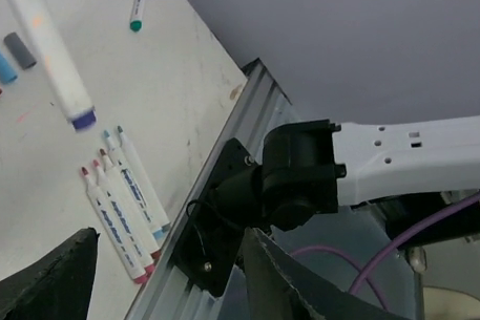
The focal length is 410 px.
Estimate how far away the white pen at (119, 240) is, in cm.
35.6
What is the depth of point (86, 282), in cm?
12.4
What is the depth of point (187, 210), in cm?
42.7
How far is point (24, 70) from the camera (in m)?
0.349
